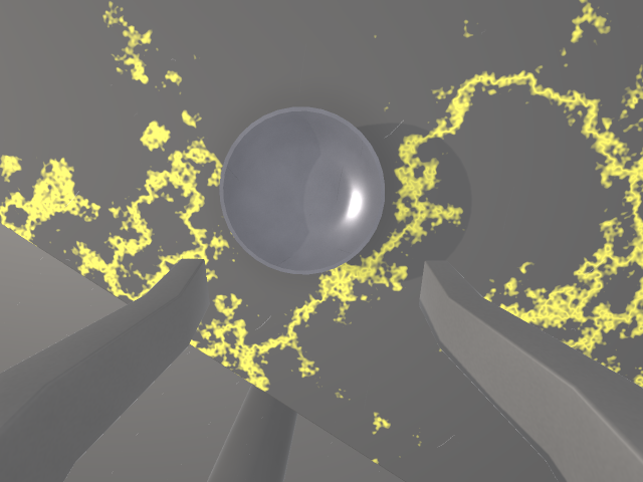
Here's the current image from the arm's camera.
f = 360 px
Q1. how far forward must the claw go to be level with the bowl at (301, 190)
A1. Approx. 19.6 cm.

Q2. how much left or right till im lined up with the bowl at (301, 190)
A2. Should be 1.2 cm to the left.

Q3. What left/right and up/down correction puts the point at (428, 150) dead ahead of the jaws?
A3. Move 9.1 cm to the right and 1.0 cm up.

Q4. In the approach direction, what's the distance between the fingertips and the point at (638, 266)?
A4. Around 16.5 cm to go.

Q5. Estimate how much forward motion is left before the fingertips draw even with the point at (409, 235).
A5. About 18.5 cm, forward only.

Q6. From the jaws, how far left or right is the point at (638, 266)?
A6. 26.3 cm to the right, roughly.

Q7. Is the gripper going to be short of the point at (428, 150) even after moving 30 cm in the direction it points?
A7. no

